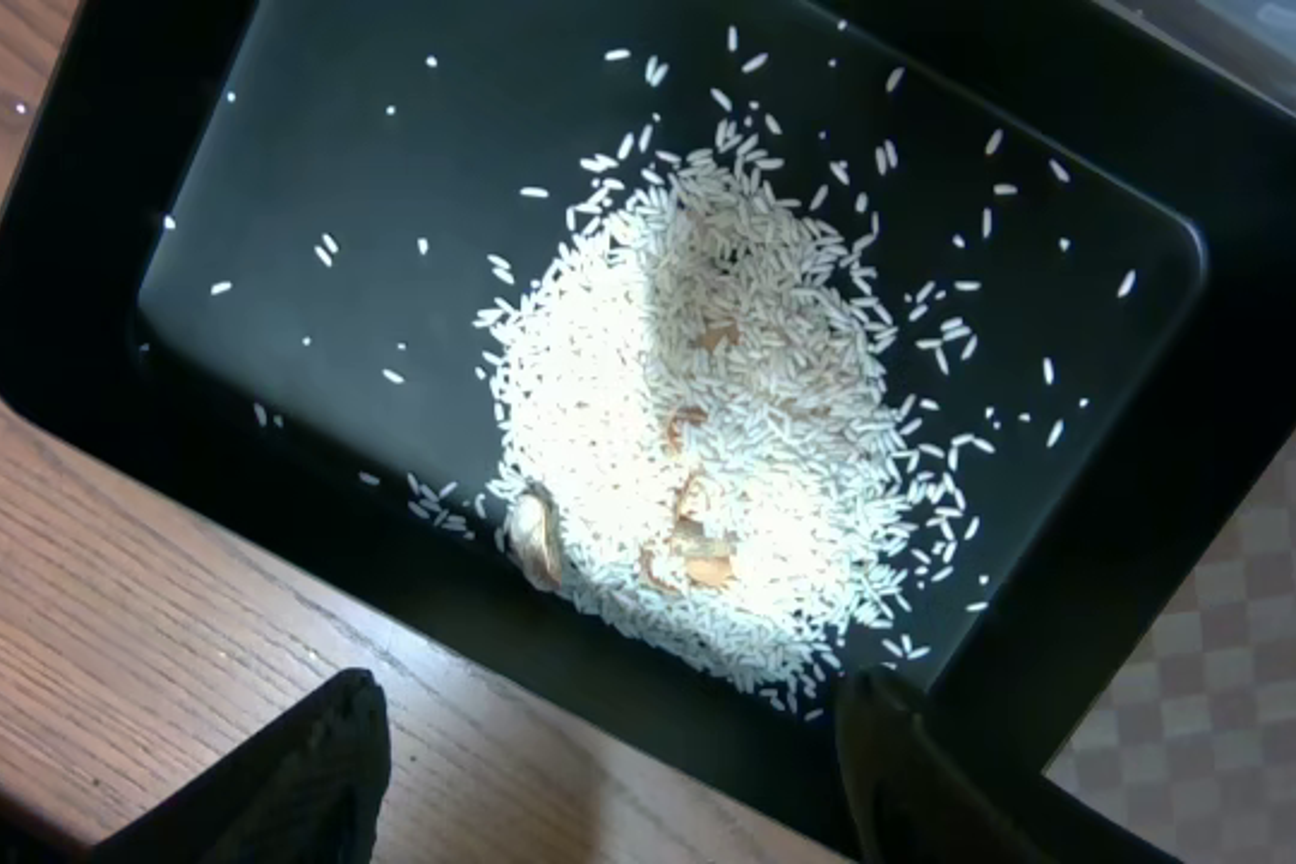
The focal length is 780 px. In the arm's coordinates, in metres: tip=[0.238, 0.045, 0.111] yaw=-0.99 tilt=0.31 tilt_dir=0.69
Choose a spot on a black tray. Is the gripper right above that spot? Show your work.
Black tray: pixel (1201, 370)
Where the gripper would land: (617, 496)
Error right in the image ≈ 0.146 m
Error up in the image ≈ 0.036 m
Image right, in the arm's axes = (cos(yaw), sin(yaw)) = (cos(-0.99), sin(-0.99)) = (0.549, -0.836)
Image up, in the arm's axes = (-sin(yaw), cos(yaw)) = (0.836, 0.549)
Move = error right × image right + error up × image up = 0.146 × (0.549, -0.836) + 0.036 × (0.836, 0.549) = (0.110, -0.102) m
Target = tip + move = (0.238, 0.045) + (0.110, -0.102) = (0.348, -0.057) m
Length of the move = √(0.110² + (-0.102)²) = 0.150 m
Lined up (within 0.02 m)? 0.150 ≥ 0.02, so no
